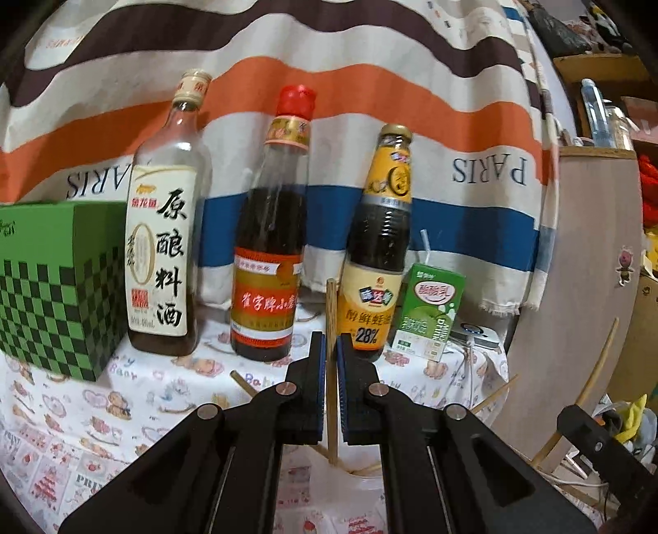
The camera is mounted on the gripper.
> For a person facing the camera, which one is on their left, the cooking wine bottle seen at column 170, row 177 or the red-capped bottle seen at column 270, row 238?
the red-capped bottle
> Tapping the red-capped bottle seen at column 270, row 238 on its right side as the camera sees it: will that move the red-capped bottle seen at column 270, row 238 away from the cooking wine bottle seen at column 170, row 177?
no
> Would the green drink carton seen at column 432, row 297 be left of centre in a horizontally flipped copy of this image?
yes
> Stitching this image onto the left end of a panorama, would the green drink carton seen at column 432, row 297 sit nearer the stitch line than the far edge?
yes
